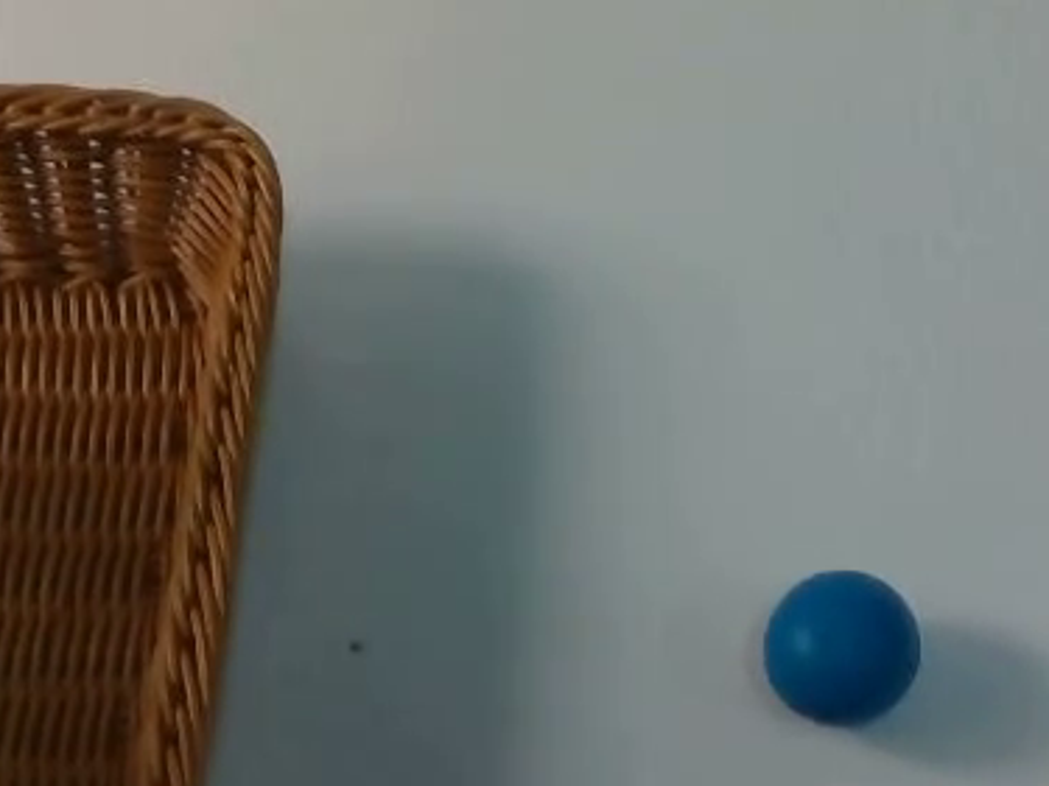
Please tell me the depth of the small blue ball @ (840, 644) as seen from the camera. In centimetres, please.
46.7 centimetres.
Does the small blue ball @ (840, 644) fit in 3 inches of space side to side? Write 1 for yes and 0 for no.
1
